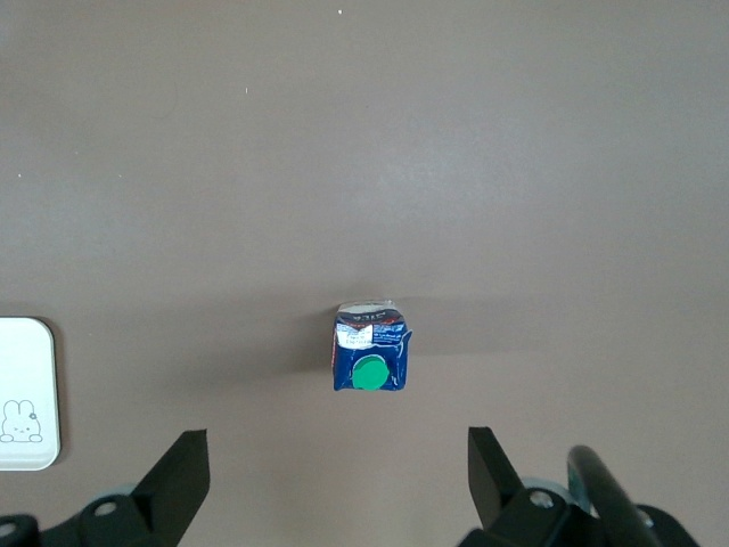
In this image, the depth of the spot at pixel (574, 185) is roughly 588 millimetres.
In this image, the depth of the spot at pixel (218, 41) is roughly 568 millimetres.
In this image, the depth of the spot at pixel (671, 449) is roughly 630 millimetres.
In this image, the depth of the spot at pixel (410, 300) is roughly 606 millimetres.
In this image, the depth of the spot at pixel (299, 342) is roughly 613 millimetres.
In this image, the depth of the spot at pixel (627, 353) is roughly 614 millimetres.
The z-distance from the camera to the spot at pixel (555, 466) is 633 millimetres.
